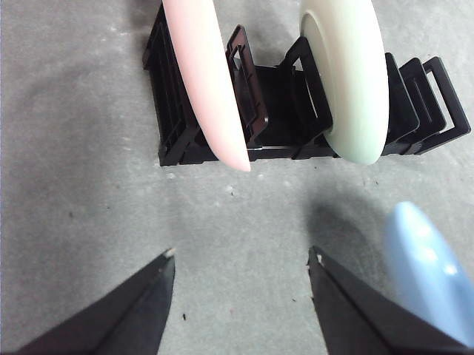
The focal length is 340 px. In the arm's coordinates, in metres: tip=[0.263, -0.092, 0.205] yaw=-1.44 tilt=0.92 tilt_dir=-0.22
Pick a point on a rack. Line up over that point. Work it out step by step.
Rack: pixel (289, 97)
Where the gripper would land: (148, 312)
Gap right in the picture: about 0.126 m
Gap up in the picture: about 0.241 m
Picture right, in the arm's axes = (cos(yaw), sin(yaw)) = (cos(-1.44), sin(-1.44)) = (0.130, -0.991)
Picture up, in the arm's axes = (-sin(yaw), cos(yaw)) = (0.991, 0.130)
Move = gap right * picture right + gap up * picture up = 0.126 * (0.130, -0.991) + 0.241 * (0.991, 0.130) = (0.255, -0.094) m
Goal = tip + move = (0.263, -0.092) + (0.255, -0.094) = (0.518, -0.186) m
Distance to move = sqrt(0.255^2 + (-0.094)^2) = 0.272 m
Already lined up (within 0.02 m)? 0.272 >= 0.02, so no
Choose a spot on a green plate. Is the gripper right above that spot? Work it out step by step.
Green plate: pixel (352, 74)
Where the gripper would land: (148, 312)
Gap right in the picture: about 0.105 m
Gap up in the picture: about 0.162 m
Picture right, in the arm's axes = (cos(yaw), sin(yaw)) = (cos(-1.44), sin(-1.44)) = (0.130, -0.991)
Picture up, in the arm's axes = (-sin(yaw), cos(yaw)) = (0.991, 0.130)
Move = gap right * picture right + gap up * picture up = 0.105 * (0.130, -0.991) + 0.162 * (0.991, 0.130) = (0.174, -0.083) m
Goal = tip + move = (0.263, -0.092) + (0.174, -0.083) = (0.437, -0.175) m
Distance to move = sqrt(0.174^2 + (-0.083)^2) = 0.193 m
Lined up (within 0.02 m)? 0.193 >= 0.02, so no
